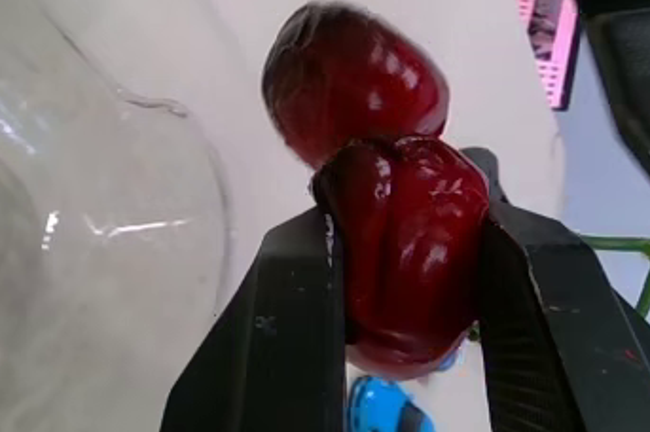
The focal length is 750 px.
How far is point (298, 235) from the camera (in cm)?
8.5
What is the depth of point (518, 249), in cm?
7.9
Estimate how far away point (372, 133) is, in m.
0.104
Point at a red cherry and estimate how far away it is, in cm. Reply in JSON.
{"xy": [343, 78], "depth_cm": 10.4}
